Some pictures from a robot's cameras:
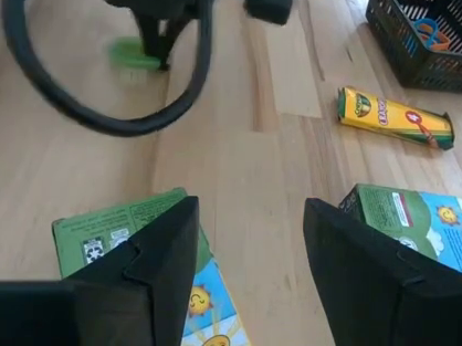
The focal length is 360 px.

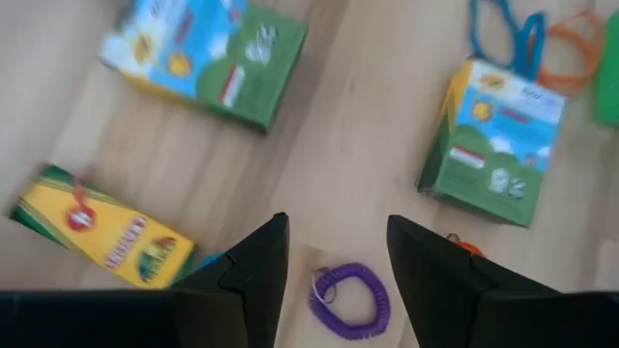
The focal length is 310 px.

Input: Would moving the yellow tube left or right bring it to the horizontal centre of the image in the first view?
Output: left
